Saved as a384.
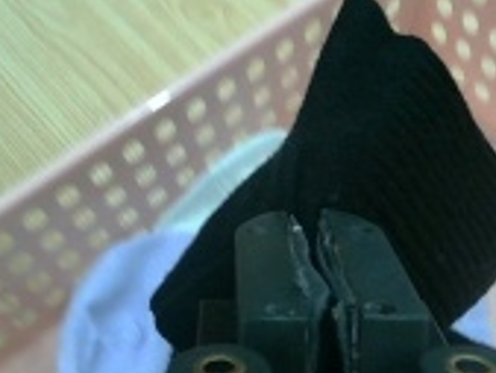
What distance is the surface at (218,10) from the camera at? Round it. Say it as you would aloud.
Thirty-eight centimetres.

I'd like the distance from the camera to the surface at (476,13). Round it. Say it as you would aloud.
Twenty-seven centimetres.

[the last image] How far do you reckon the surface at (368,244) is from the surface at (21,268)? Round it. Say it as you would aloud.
Nineteen centimetres.

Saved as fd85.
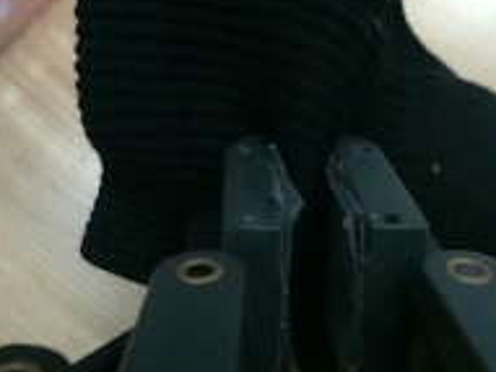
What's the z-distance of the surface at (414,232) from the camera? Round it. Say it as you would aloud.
Eight centimetres.

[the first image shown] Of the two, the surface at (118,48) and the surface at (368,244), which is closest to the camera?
The surface at (368,244).

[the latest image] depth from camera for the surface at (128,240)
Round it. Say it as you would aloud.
Fourteen centimetres.

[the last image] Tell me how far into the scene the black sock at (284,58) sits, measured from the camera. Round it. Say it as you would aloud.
Ten centimetres.

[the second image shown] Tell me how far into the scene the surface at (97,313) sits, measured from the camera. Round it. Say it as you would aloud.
Eighteen centimetres.

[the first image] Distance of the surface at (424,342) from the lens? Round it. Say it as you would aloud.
Seven centimetres.

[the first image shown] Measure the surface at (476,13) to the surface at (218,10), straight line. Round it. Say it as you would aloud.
Sixteen centimetres.

